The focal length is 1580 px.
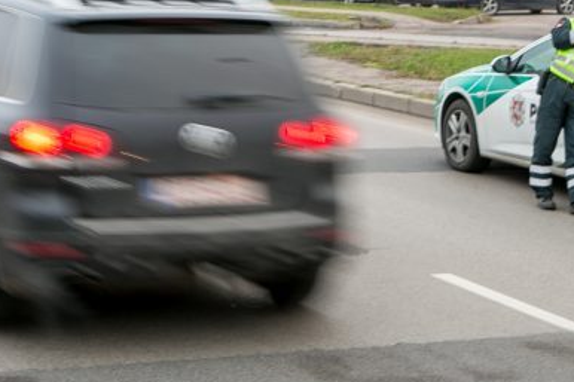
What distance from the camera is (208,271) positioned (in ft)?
23.3

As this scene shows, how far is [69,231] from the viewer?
267 inches

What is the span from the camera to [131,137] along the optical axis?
22.6 feet

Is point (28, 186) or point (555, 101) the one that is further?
point (555, 101)

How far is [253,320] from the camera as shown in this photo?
7712mm

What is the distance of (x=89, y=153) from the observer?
6840 mm

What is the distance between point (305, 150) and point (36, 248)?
1.32m

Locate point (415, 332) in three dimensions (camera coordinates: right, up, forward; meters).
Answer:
(0.61, -0.67, 7.49)

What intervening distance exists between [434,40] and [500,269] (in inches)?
825

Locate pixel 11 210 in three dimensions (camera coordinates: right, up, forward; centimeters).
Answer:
(-119, -8, 689)

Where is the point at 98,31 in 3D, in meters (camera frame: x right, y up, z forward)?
(-0.84, 0.71, 7.12)

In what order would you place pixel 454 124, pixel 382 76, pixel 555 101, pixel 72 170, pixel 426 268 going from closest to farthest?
pixel 72 170 → pixel 426 268 → pixel 555 101 → pixel 454 124 → pixel 382 76

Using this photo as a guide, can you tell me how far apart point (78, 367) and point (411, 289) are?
2.32 metres

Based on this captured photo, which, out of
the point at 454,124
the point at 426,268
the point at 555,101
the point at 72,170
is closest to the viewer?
the point at 72,170

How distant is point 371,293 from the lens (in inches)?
328

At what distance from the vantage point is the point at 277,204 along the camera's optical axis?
7.21 meters

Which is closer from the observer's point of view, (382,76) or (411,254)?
(411,254)

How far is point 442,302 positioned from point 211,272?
1516mm

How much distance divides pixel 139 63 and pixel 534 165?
5061 mm

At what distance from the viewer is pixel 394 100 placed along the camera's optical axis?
63.3 ft

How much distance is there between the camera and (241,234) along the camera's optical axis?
7.04 m

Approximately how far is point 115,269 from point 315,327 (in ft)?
3.91

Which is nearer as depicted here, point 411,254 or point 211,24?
point 211,24
